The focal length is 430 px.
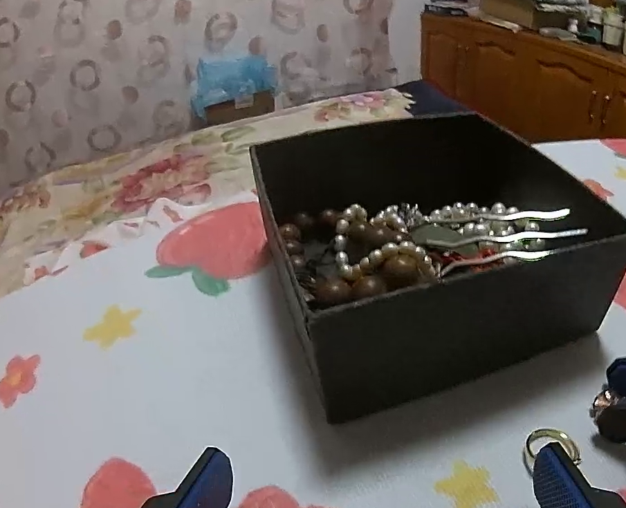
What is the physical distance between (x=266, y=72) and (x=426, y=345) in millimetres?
1920

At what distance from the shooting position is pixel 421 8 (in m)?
1.926

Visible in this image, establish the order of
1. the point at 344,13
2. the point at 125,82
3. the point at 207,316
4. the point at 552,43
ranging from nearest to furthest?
the point at 207,316, the point at 552,43, the point at 125,82, the point at 344,13

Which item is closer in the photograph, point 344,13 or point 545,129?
point 545,129

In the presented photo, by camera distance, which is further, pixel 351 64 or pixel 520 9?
pixel 351 64

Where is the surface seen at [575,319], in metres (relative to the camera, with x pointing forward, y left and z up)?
(0.144, -0.103, -0.023)

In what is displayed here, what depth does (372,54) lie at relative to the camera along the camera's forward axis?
1949mm

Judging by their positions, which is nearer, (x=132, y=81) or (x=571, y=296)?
(x=571, y=296)

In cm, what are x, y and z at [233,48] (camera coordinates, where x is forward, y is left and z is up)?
(179.8, 39.6, 96.6)

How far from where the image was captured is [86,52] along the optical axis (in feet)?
5.014

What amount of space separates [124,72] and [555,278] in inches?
78.17

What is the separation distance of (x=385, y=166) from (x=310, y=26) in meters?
1.905

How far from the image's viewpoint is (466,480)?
117 millimetres

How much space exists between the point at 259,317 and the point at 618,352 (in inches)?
6.41

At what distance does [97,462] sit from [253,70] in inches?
75.62

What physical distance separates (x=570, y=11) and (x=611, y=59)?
0.384 meters

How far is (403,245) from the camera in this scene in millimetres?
156

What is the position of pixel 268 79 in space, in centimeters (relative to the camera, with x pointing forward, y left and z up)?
(181.6, 22.1, 79.8)

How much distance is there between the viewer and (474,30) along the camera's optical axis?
1.631 meters

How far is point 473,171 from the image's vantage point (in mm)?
233

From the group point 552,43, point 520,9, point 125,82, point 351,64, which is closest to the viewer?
point 552,43

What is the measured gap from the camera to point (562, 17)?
1285 millimetres

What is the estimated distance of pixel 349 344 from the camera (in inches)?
4.58
